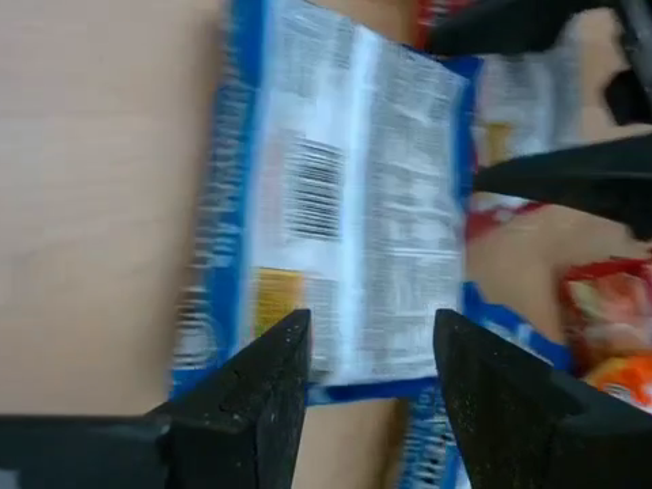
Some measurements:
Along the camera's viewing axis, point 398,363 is 148mm out.
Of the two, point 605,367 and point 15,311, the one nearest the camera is point 15,311.
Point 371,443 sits 179mm from the camera.
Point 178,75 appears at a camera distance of 139mm.
